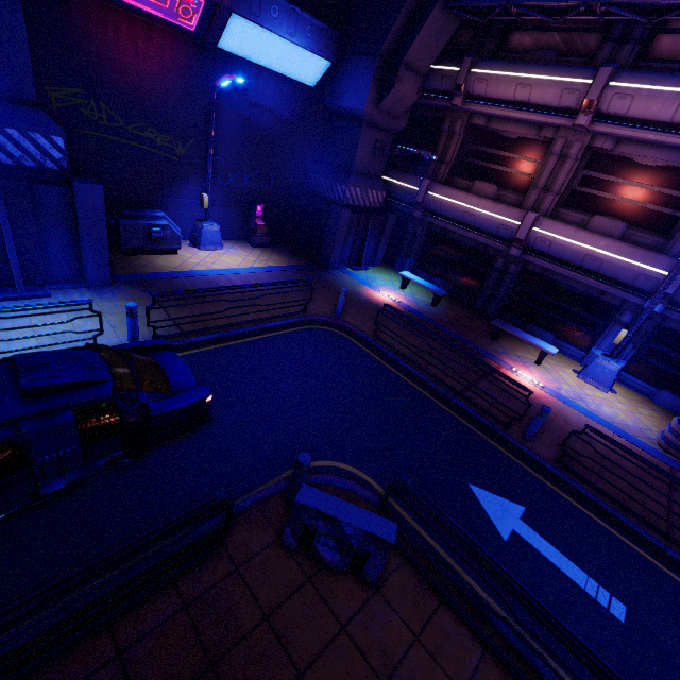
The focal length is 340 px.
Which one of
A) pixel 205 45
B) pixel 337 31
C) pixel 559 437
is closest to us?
pixel 559 437

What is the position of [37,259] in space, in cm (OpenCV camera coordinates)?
(-763, -202, 858)

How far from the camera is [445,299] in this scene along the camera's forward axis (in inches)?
658

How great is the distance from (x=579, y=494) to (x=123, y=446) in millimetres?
9125

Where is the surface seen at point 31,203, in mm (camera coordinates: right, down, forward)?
(-7291, -3225, 8031)

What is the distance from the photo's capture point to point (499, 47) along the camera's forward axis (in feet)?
45.5

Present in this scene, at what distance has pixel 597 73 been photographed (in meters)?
11.1

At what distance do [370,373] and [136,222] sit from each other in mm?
9367

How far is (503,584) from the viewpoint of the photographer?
167 inches

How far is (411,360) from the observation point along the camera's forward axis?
10.5 m

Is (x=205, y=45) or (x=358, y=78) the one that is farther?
(x=358, y=78)

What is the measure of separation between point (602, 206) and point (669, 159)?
2058 mm

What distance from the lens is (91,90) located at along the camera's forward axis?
10.4 metres

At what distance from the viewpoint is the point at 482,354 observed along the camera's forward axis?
484 inches

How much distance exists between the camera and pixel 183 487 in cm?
559

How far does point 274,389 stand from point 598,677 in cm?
675

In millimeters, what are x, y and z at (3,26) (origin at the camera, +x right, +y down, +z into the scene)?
(-6854, -6399, 6930)

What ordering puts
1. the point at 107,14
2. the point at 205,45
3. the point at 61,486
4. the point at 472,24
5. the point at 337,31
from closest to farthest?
the point at 61,486 < the point at 107,14 < the point at 205,45 < the point at 337,31 < the point at 472,24

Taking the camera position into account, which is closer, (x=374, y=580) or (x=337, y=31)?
(x=374, y=580)

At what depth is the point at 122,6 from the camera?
9.90 m

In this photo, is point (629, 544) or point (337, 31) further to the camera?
point (337, 31)

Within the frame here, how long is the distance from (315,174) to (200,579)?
16096 millimetres

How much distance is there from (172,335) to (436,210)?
13041 millimetres
